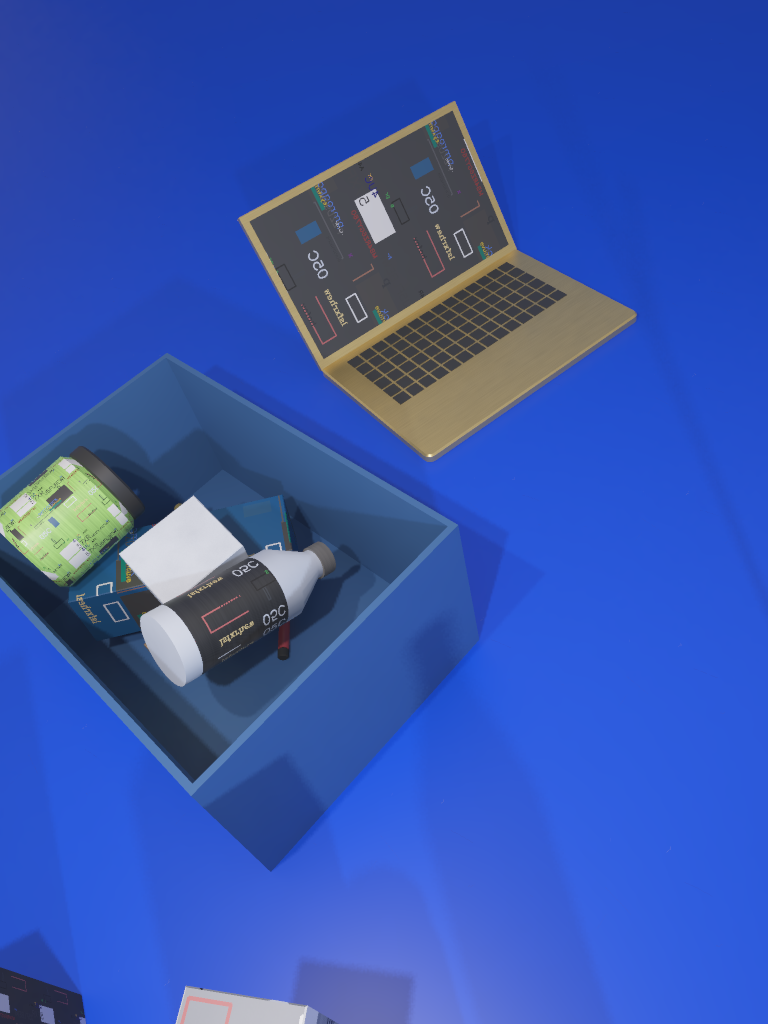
I need to know: is the surface at x=147, y=265 nearer the camera than the bottle @ x=232, y=610 is?
[1] Yes [2] No
[2] No
please estimate depth for the box @ x=183, y=551
[1] 0.944 m [2] 0.454 m [3] 0.655 m [4] 0.315 m
[3] 0.655 m
Quick one: depth of the laptop @ x=423, y=287?
[1] 1.018 m [2] 0.684 m
[1] 1.018 m
I want to know how far the jar @ x=70, y=516 is from the camera.
[1] 0.239 m [2] 0.399 m [3] 0.143 m [4] 0.667 m
[4] 0.667 m
The box @ x=183, y=551 is how far from the jar @ x=70, y=516?
[1] 0.103 m [2] 0.056 m [3] 0.189 m [4] 0.347 m
[1] 0.103 m
Measure the bottle @ x=232, y=610 to the laptop @ x=423, y=287, straight line.
[1] 0.572 m [2] 0.361 m [3] 0.227 m [4] 0.143 m
[1] 0.572 m
Which sits further from the lens, the surface at x=311, y=523 or the surface at x=379, y=323?
[1] the surface at x=379, y=323 [2] the surface at x=311, y=523
[1] the surface at x=379, y=323
which is nearer, the surface at x=298, y=471 or the surface at x=416, y=622
[1] the surface at x=298, y=471 [2] the surface at x=416, y=622
[2] the surface at x=416, y=622
